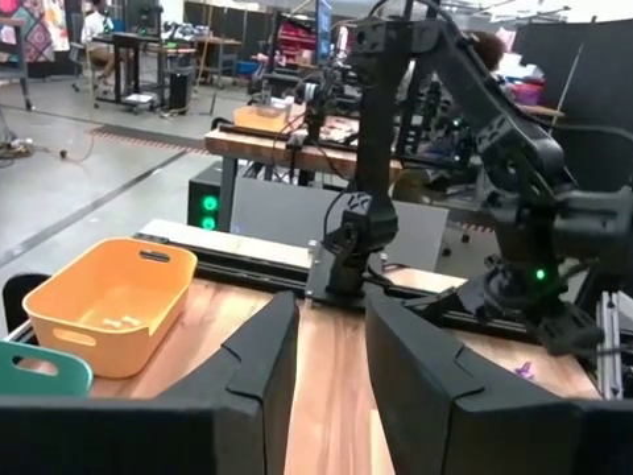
### How far does the camera sit from the spot at pixel (34,53)?
5.10 metres.

### How far does the camera sit from the spot at pixel (455,135)?
1.75 metres.

### How far does the camera sit from the spot at pixel (609,71)?
3.10 metres.

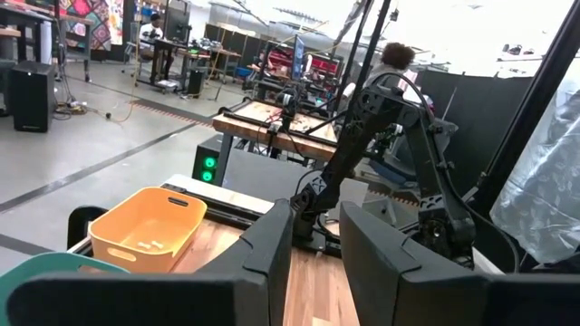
### How far does the camera sit from the spot at pixel (527,96)?
0.57 metres.

### How far does the camera sit from the spot at pixel (184,150)?
3.25 metres.

### How far does the camera sit from the spot at pixel (43,137)?
2.70 metres.

